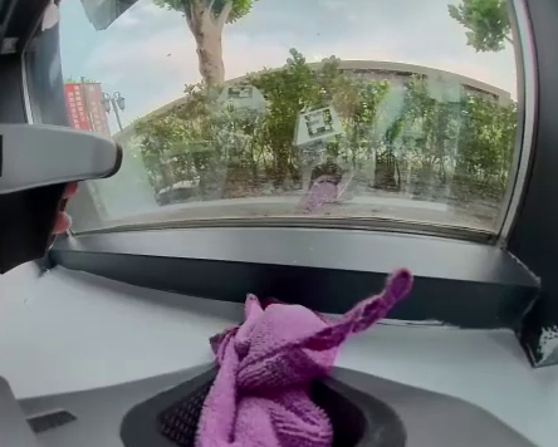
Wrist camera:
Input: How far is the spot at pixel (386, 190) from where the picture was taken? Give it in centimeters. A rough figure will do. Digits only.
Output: 18
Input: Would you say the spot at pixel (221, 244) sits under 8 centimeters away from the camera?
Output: no
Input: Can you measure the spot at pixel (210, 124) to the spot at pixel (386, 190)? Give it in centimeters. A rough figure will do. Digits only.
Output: 20
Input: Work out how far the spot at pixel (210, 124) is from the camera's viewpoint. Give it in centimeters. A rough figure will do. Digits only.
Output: 21
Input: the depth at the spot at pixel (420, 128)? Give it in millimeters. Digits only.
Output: 156
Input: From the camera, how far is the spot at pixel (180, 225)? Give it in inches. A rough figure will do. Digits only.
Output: 9
